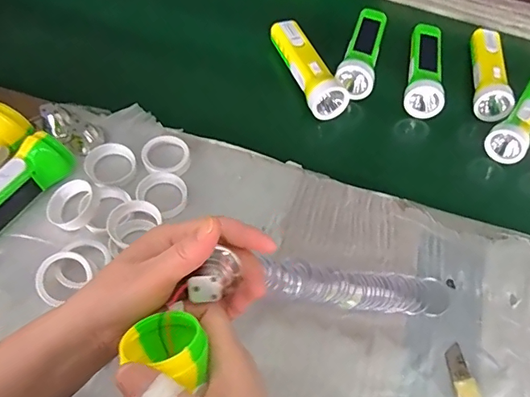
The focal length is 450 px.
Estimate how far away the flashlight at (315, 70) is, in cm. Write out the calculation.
Endpoints: (278, 21), (338, 116)
True span ≈ 15.7 cm
Span in pixels = √((338 − 278)² + (116 − 21)²) = 112 px
Depth = focal length × true span / span in pixels = 450 × 15.7 / 112 = 63.1 cm
